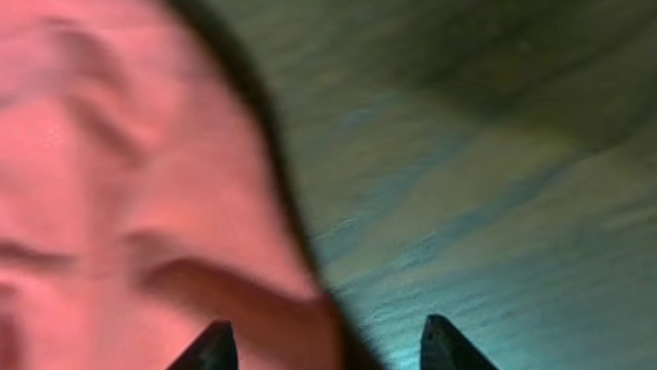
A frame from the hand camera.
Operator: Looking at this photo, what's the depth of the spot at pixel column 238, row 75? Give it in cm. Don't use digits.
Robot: twenty centimetres
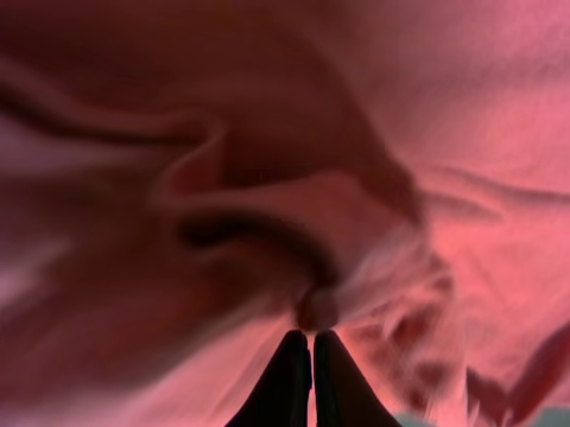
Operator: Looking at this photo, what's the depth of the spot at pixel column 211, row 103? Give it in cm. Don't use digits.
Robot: nine centimetres
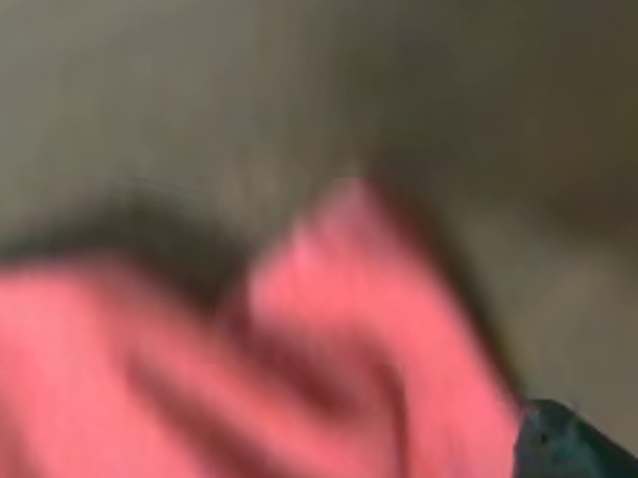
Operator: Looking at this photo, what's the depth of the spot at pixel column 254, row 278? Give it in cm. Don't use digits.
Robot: nineteen centimetres
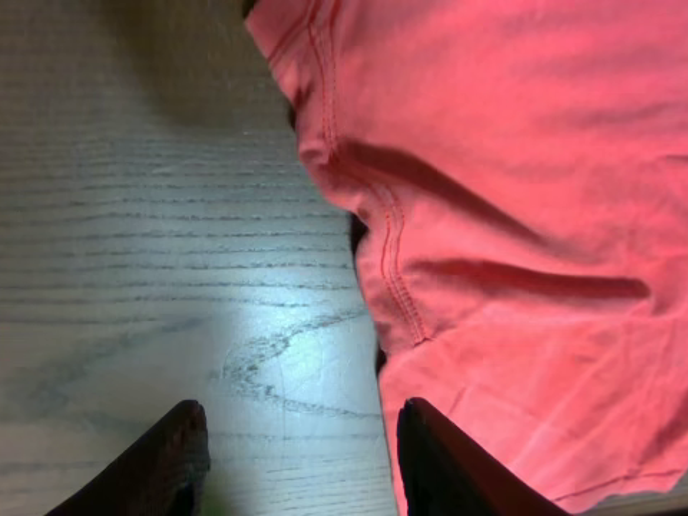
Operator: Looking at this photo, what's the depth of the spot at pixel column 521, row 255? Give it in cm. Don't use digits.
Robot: twenty-two centimetres
